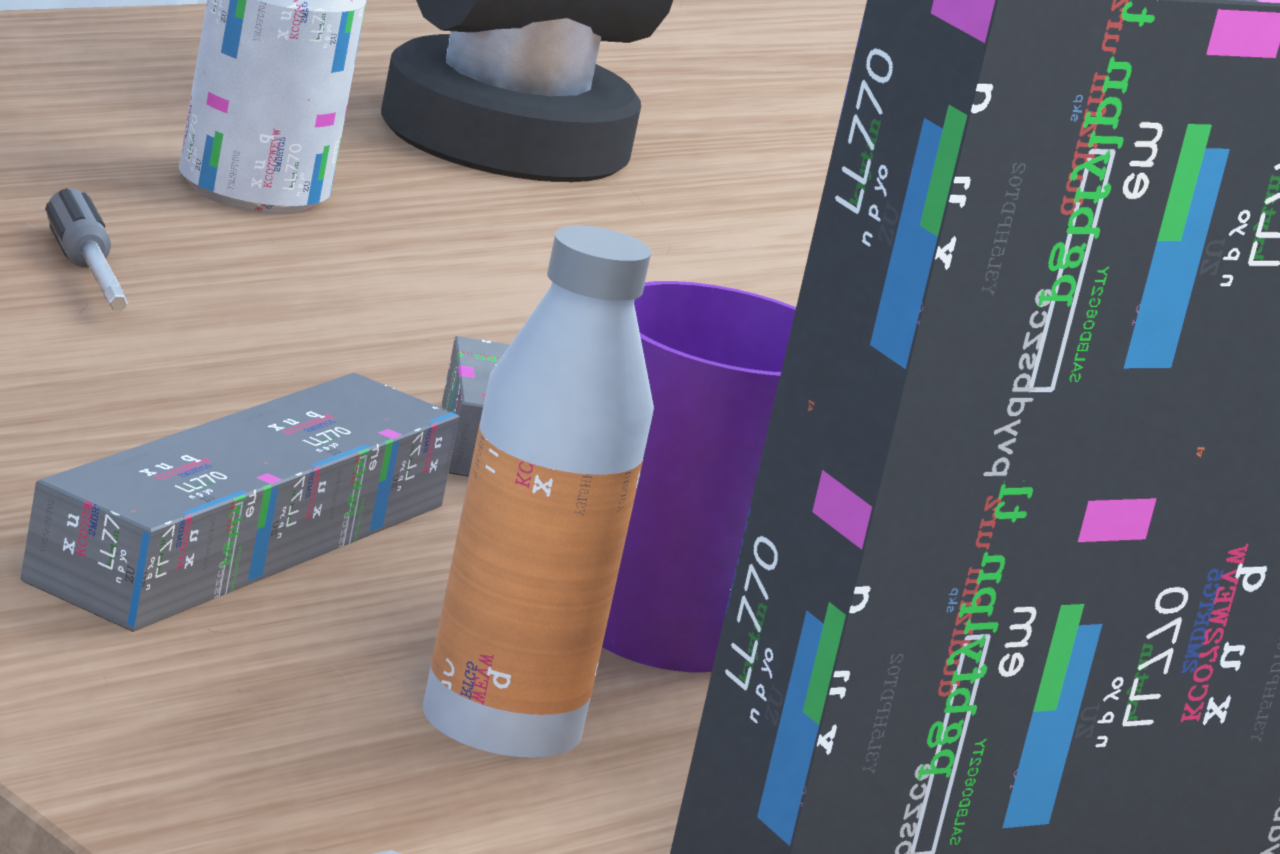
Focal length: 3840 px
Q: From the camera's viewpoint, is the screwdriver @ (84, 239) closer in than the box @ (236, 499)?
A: no
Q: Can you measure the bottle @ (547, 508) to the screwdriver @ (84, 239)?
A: 42 cm
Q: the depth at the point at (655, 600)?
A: 128 cm
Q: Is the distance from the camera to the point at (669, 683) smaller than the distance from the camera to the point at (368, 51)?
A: yes
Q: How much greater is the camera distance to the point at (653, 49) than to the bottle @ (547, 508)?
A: 88 cm
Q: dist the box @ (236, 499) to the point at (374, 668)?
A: 7 cm
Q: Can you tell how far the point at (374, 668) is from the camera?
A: 124 cm
